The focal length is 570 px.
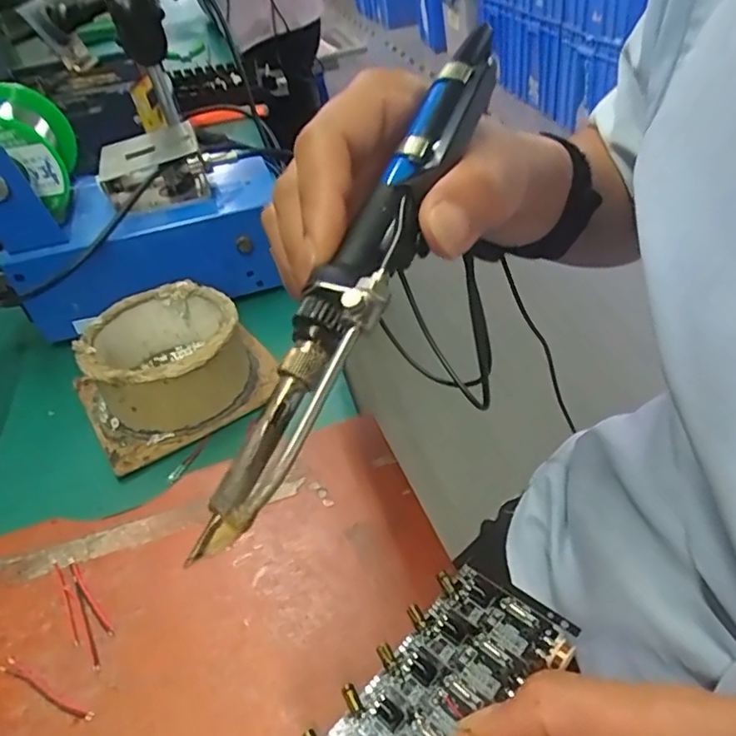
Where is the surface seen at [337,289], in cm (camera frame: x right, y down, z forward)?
(-0.9, -2.2, 16.0)

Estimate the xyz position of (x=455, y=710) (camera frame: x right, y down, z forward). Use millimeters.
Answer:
(26, 102, 168)

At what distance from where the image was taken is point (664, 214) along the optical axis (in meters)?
0.227

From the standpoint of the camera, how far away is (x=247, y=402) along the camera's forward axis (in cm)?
32.9

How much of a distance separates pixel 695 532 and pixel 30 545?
0.931 feet

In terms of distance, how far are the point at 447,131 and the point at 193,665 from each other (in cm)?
19.7

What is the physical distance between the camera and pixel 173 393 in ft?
0.972

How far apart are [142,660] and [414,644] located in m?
0.092

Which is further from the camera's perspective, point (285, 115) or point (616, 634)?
point (285, 115)

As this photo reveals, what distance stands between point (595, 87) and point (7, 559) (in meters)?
2.146

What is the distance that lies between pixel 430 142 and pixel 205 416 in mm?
200

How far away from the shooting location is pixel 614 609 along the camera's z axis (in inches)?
11.26

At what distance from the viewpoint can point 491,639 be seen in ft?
0.598

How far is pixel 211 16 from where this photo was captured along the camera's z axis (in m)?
1.237

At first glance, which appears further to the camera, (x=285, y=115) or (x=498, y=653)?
(x=285, y=115)

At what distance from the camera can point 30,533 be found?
23.4cm

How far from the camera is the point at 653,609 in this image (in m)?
0.269

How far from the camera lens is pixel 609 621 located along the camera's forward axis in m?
0.284

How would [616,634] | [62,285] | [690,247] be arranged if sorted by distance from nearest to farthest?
[690,247], [616,634], [62,285]

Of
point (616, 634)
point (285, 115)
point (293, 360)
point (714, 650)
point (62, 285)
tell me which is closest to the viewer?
point (293, 360)

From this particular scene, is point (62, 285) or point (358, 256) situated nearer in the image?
point (358, 256)

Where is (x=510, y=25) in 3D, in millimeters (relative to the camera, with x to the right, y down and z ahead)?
(616, -1478, 2439)
